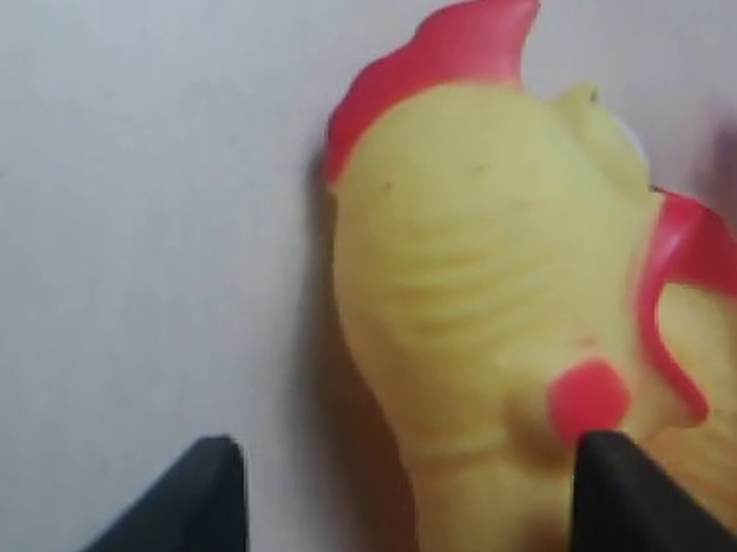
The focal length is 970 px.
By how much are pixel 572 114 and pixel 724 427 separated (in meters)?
0.059

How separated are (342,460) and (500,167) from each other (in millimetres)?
54

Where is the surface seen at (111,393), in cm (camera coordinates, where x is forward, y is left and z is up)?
(13.9, 3.6, -1.7)

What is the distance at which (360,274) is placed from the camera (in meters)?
0.138

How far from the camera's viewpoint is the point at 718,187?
0.216m

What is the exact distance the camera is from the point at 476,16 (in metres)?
0.150

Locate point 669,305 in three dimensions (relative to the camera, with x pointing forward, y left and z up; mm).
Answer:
(157, -49, -5)

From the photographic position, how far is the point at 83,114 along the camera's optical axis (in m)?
0.144

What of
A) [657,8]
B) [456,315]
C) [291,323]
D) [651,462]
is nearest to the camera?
[651,462]

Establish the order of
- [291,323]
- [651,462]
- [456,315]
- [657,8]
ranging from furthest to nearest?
[657,8], [291,323], [456,315], [651,462]

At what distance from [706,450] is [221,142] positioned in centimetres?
9.3

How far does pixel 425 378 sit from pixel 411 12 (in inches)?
3.13

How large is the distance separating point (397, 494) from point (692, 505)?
7.0cm

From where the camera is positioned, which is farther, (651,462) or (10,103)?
(10,103)

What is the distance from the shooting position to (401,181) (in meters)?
0.137

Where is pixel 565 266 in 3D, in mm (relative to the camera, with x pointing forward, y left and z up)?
(131, -27, 1)

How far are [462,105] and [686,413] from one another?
5.5 centimetres

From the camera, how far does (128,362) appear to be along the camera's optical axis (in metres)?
0.141

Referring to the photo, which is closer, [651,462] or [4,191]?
[651,462]

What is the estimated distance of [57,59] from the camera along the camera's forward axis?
5.67 inches

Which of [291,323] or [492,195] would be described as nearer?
[492,195]

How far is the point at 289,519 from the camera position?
0.488 feet

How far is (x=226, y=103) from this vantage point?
0.156 metres
